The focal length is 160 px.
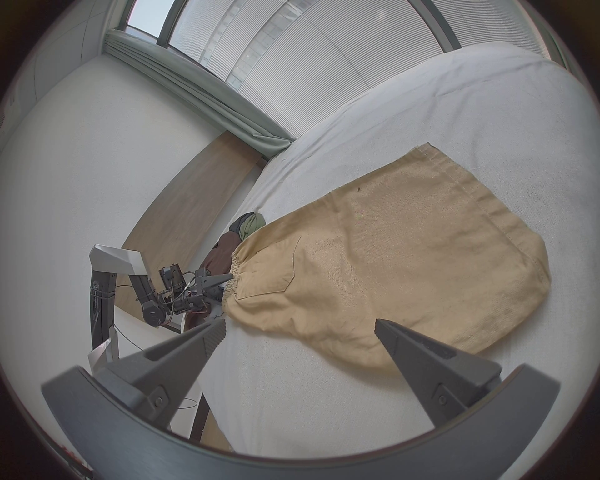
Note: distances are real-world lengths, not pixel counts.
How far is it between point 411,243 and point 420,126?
268 millimetres

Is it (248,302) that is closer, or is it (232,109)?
(248,302)

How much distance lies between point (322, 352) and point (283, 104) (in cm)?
146.3

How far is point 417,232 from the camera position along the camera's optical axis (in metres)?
0.15

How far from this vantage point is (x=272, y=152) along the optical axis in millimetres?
1201

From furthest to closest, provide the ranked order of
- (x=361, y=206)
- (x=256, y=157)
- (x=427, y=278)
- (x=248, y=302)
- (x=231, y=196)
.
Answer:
(x=256, y=157), (x=231, y=196), (x=248, y=302), (x=361, y=206), (x=427, y=278)

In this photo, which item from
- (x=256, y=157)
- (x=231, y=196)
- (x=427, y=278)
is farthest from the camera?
(x=256, y=157)

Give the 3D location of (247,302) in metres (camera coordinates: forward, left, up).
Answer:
(0.273, 0.092, -0.110)

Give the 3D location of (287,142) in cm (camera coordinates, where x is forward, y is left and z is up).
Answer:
(115.0, 8.8, 76.9)

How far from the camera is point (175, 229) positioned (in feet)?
2.69

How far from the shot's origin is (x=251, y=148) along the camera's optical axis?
1.27 meters

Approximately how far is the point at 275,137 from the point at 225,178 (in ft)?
1.65

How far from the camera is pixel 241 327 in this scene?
0.984ft

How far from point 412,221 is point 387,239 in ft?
0.12

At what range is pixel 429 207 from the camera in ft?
0.50

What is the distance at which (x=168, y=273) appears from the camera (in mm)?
320

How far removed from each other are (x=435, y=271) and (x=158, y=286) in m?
1.09

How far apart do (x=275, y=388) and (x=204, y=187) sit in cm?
115.7

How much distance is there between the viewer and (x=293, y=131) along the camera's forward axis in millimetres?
1187

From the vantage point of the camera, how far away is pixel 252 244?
0.37 m

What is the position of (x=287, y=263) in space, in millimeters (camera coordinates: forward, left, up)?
(268, 19, -38)

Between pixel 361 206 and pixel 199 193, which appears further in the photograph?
pixel 199 193

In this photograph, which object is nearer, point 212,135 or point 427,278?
point 427,278
